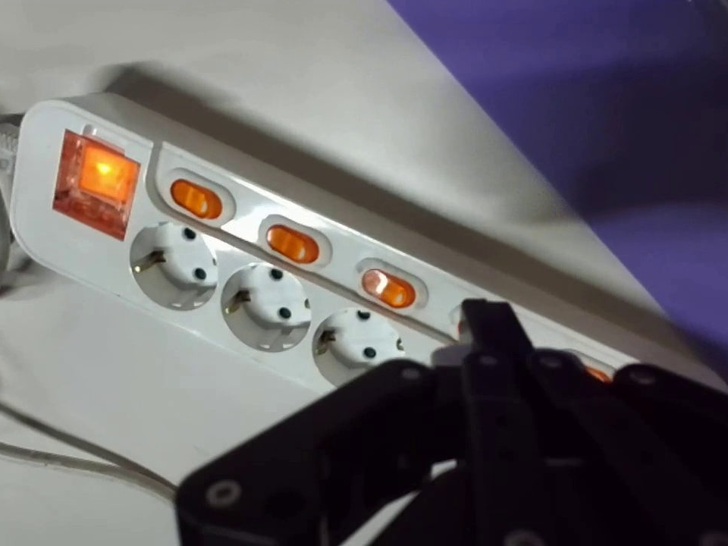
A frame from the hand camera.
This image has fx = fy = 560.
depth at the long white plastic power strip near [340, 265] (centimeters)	22.2
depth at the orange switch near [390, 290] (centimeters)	21.7
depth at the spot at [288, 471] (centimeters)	9.1
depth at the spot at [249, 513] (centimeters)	8.4
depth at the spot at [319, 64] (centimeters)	23.2
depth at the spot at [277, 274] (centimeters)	24.8
